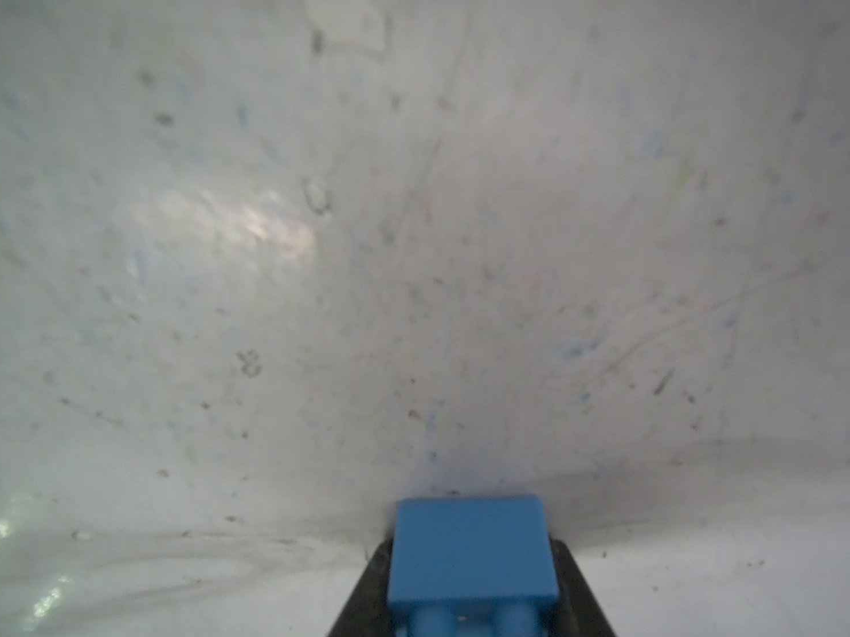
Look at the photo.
- fingers-to-blue brick near 470,558 vertical offset, gripper frame: Up 0.019 metres.
